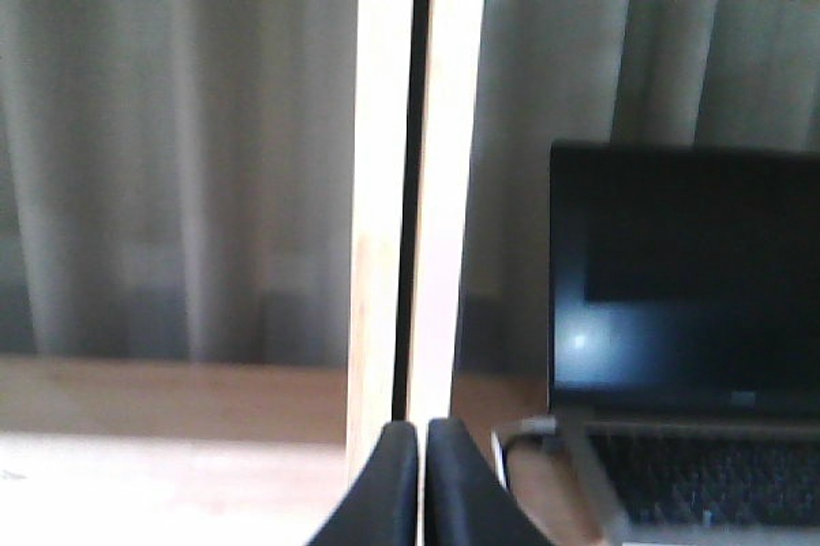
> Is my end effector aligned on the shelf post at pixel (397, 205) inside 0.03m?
Yes
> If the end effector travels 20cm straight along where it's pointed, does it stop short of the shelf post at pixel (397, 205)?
No
